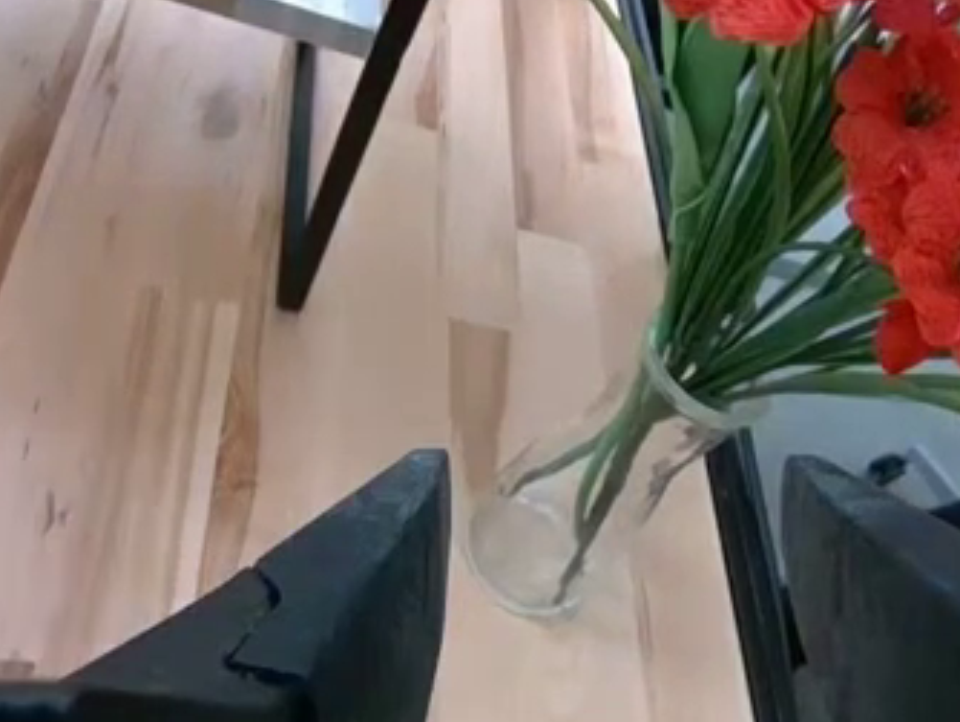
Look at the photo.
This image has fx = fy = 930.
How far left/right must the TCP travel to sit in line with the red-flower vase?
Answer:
left: 0.6 cm
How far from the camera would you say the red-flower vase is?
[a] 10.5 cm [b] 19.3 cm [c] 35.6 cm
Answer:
c
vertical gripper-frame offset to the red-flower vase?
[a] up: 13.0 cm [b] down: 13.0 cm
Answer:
b
